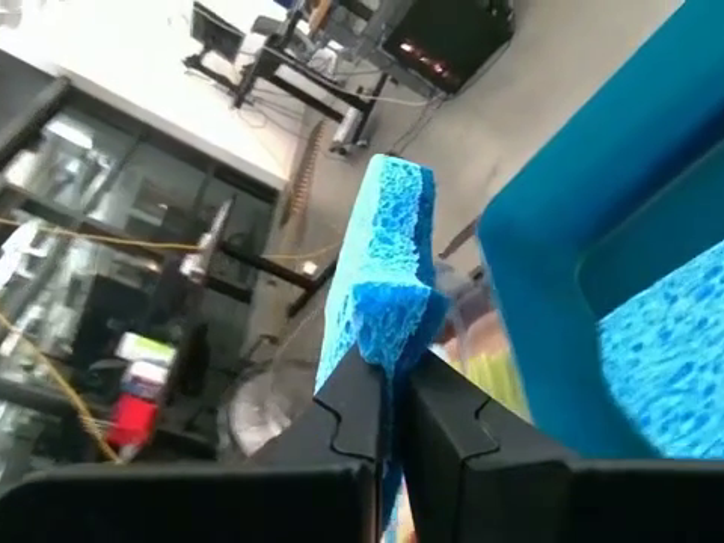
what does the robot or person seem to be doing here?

the gripper seems to be moving an item it's holding, either into or out of a nearby container.

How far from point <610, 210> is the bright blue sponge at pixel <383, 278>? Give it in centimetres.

21.2

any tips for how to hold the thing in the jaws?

grip it gently, since it's soft and squishes

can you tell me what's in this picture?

a dark gripper is pinching a blue sponge next to a blue container with more blue spongy material in it, and there's a tilted, cluttered room with cables and equipment behind.

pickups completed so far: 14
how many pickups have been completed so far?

14 pickups

